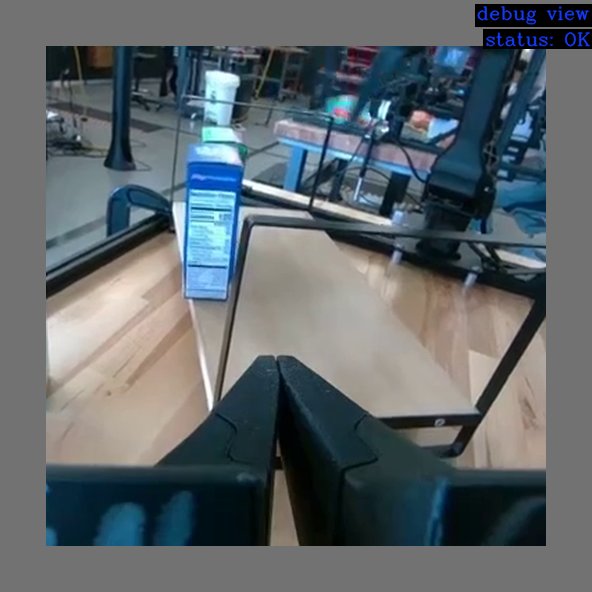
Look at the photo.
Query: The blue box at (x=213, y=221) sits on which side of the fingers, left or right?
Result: left
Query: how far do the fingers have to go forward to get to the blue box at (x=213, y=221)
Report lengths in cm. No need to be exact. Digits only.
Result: 27
